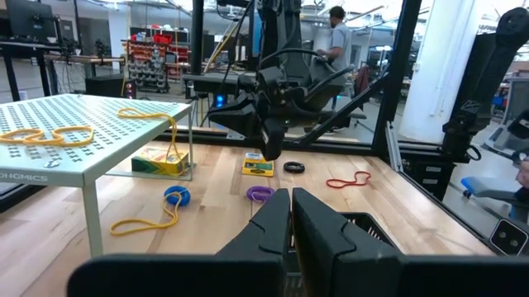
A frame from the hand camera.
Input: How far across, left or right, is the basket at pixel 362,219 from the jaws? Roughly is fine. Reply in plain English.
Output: The side offset from the fingertips to the basket at pixel 362,219 works out to 5 inches to the right.
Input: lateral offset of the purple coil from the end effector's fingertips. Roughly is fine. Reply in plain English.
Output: Laterally, the purple coil lies away from the gripper tips by 1 inch to the left.
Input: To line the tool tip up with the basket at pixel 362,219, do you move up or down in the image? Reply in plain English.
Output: To face the basket at pixel 362,219 head-on, the arm should shift in its camera frame down.
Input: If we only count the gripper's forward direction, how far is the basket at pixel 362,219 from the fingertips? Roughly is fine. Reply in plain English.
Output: The gripper's remaining advance to be level with the basket at pixel 362,219 is 9 inches.
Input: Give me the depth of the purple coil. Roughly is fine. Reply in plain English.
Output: The distance from the camera to the purple coil comes out to 20 inches.
